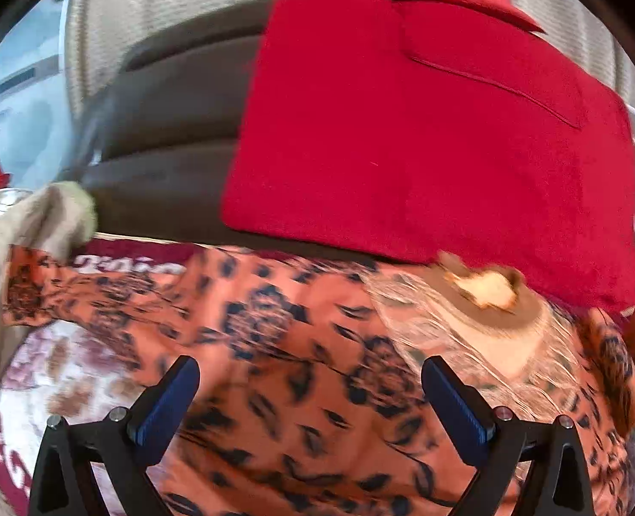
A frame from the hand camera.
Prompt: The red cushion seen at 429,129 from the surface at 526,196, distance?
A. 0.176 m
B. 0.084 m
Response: A

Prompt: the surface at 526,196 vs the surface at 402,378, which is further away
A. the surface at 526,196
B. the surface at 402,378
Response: A

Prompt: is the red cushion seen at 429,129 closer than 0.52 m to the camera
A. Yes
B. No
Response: A

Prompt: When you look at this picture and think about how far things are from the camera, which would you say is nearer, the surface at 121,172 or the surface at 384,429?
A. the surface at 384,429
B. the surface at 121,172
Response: A

